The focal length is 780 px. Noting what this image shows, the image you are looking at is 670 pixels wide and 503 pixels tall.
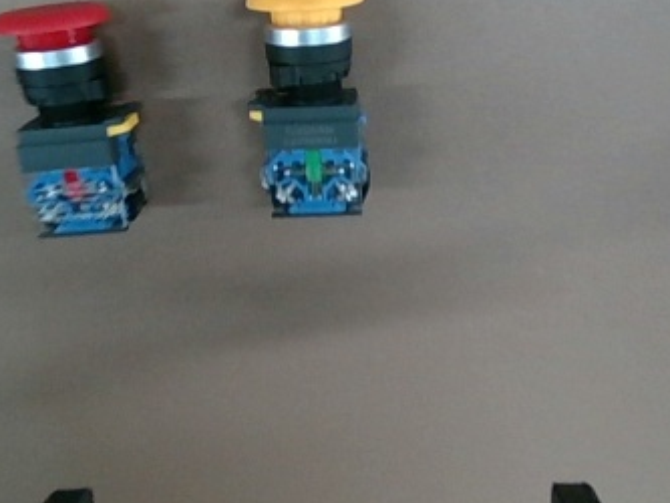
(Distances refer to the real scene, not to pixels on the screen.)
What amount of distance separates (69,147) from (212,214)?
0.062 metres

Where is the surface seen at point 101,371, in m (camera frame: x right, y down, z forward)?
(-0.098, 0.050, 0.337)

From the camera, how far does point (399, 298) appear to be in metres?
0.321

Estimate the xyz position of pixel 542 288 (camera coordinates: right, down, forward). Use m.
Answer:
(0.085, 0.015, 0.317)

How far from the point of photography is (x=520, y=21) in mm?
279

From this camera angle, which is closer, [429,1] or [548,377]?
[429,1]

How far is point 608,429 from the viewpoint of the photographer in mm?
341

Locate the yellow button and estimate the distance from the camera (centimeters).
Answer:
[306, 101], 26.8 centimeters

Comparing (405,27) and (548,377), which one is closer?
(405,27)

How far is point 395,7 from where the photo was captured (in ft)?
0.917

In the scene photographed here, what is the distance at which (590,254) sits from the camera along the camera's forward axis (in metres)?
0.312

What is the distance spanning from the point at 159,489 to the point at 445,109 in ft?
0.692

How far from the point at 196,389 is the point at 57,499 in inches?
7.56

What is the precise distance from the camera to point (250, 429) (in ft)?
1.132

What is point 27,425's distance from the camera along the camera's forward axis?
0.347m

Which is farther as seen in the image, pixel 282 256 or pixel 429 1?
pixel 282 256

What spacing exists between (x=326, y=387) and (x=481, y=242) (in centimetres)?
9.1

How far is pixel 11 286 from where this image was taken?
0.324 m
